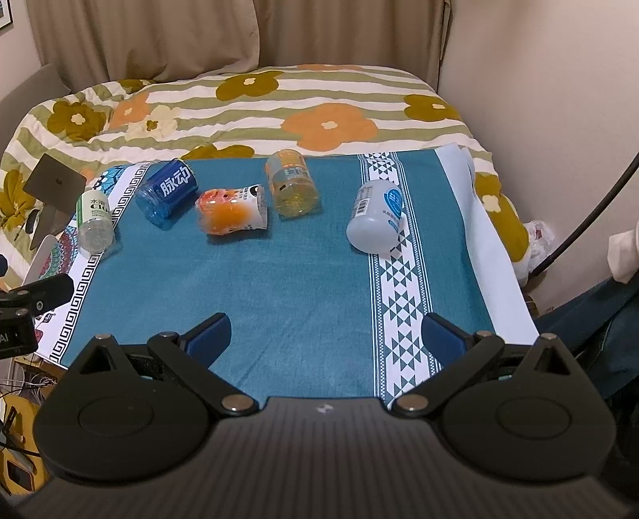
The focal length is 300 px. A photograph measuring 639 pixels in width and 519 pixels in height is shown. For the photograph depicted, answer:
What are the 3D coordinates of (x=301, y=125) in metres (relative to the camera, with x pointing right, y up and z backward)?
(-0.067, 0.375, -0.863)

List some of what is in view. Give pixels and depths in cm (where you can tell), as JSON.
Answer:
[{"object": "teal cloth", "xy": [280, 288], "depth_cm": 33.4}, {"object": "dark cable", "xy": [598, 211]}]

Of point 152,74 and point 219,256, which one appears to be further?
point 152,74

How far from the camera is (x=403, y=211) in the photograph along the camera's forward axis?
1.322 feet

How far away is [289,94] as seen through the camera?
97.3 cm

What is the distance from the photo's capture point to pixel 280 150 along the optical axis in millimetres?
392

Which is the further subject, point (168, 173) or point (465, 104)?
point (465, 104)

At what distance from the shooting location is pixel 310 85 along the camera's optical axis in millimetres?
1004

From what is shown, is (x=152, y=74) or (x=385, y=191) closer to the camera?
(x=385, y=191)

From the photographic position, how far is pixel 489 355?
2.83 inches

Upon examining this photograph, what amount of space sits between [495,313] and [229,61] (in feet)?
4.87

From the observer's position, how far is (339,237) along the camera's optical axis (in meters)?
0.38

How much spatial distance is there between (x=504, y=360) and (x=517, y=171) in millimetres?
969

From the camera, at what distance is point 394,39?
1186 mm

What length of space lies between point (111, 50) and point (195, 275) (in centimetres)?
158.7

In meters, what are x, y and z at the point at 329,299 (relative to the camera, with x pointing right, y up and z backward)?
(0.006, -0.057, -0.325)

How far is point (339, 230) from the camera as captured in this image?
0.38m

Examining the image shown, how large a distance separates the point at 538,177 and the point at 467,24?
2.384ft
